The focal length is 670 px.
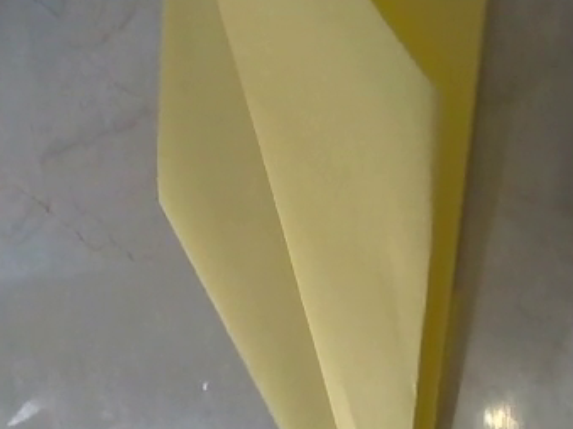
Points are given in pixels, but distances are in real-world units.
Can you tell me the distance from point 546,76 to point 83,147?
0.149 meters

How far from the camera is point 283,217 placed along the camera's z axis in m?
0.166

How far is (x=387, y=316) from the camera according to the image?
0.149 metres

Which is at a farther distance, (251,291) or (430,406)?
(251,291)

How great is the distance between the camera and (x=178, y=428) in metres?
0.206

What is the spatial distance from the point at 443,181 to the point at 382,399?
0.172ft

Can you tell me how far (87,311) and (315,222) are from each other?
4.35 inches

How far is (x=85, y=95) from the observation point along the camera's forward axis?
215 mm

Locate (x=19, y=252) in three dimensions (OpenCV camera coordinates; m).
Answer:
(-0.106, 0.015, 0.259)

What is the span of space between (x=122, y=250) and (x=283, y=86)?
0.084 meters

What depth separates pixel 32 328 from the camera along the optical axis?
260mm

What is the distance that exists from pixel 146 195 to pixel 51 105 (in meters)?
0.057

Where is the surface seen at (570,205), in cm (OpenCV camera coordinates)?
(5.1, -0.2, 12.2)

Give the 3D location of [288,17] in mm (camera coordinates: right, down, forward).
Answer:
(0, -45, 158)

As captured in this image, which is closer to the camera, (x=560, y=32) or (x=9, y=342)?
(x=560, y=32)

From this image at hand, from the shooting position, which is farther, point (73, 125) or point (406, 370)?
point (73, 125)

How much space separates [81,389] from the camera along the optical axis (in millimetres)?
241

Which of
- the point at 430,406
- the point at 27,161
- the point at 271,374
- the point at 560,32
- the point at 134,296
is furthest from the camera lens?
the point at 27,161

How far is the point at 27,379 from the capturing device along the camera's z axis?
270mm

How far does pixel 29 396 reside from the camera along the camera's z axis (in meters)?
0.270

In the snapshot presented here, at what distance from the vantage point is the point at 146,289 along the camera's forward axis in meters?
0.207

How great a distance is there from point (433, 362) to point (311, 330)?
3.4cm

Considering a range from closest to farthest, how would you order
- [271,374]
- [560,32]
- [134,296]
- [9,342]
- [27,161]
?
[560,32] → [271,374] → [134,296] → [27,161] → [9,342]
